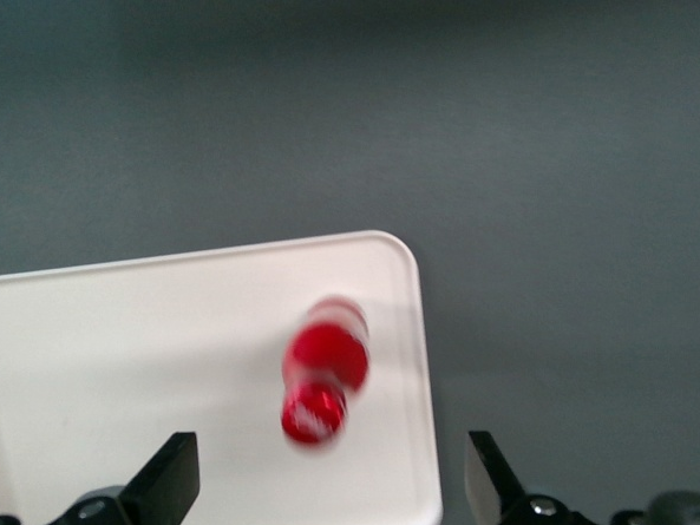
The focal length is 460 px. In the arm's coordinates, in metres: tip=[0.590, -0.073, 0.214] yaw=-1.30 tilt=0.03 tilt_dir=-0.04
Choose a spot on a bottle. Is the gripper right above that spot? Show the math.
Bottle: pixel (324, 381)
Spot straight below the gripper: (332, 400)
Gap right in the picture ≈ -0.003 m
Gap up in the picture ≈ 0.006 m
Picture right, in the arm's axes = (cos(yaw), sin(yaw)) = (cos(-1.30), sin(-1.30)) = (0.267, -0.964)
Picture up, in the arm's axes = (-sin(yaw), cos(yaw)) = (0.964, 0.267)
Move = gap right × picture right + gap up × picture up = -0.003 × (0.267, -0.964) + 0.006 × (0.964, 0.267) = (0.005, 0.004) m
New position = tip + move = (0.590, -0.073) + (0.005, 0.004) = (0.595, -0.069) m
Length of the move = √(0.005² + 0.004²) = 0.006 m
Lined up (within 0.02 m)? 0.006 < 0.02, so yes
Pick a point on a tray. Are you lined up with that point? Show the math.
Tray: pixel (115, 354)
Spot straight below the gripper: (332, 400)
Gap right in the picture ≈ -0.188 m
Gap up in the picture ≈ -0.024 m (as if seen from straight overhead; perspective puts the point's pixel above the landing spot)
Picture right, in the arm's axes = (cos(yaw), sin(yaw)) = (cos(-1.30), sin(-1.30)) = (0.267, -0.964)
Picture up, in the arm's axes = (-sin(yaw), cos(yaw)) = (0.964, 0.267)
Move = gap right × picture right + gap up × picture up = -0.188 × (0.267, -0.964) + (-0.024) × (0.964, 0.267) = (-0.073, 0.175) m
New position = tip + move = (0.590, -0.073) + (-0.073, 0.175) = (0.517, 0.102) m
Length of the move = √((-0.073)² + 0.175²) = 0.190 m
Lined up (within 0.02 m)? 0.190 ≥ 0.02, so no
